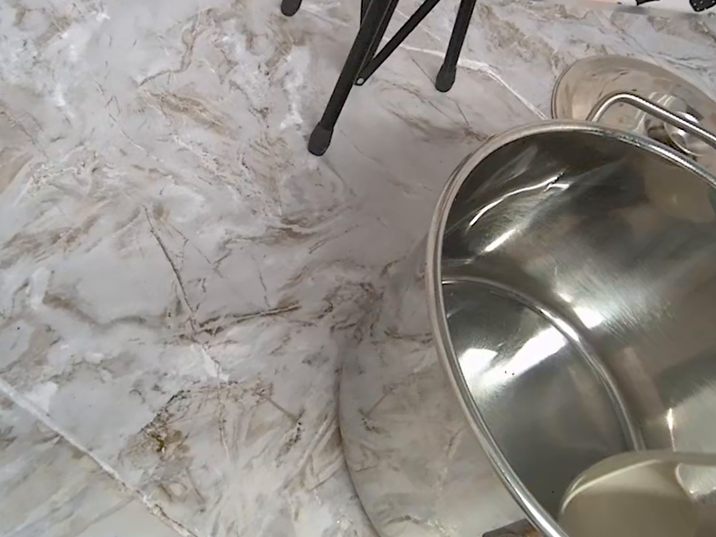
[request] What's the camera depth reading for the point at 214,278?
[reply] 42.8 cm
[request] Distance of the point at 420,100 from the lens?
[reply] 59.4 cm
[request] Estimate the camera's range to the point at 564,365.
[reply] 50.0 cm
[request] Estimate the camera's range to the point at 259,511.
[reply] 36.7 cm
